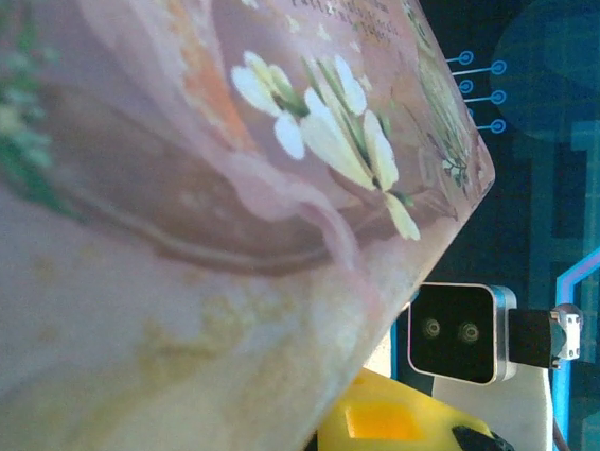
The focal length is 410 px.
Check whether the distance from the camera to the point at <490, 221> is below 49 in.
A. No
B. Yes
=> B
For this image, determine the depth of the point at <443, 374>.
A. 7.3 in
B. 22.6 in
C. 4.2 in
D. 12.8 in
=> A
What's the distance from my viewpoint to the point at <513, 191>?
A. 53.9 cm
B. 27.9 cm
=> A
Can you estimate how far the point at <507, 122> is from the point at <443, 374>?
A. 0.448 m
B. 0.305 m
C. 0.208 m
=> A
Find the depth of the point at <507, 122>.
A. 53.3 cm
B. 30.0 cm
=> A
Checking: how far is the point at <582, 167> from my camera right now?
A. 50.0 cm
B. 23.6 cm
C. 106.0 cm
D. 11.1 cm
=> A
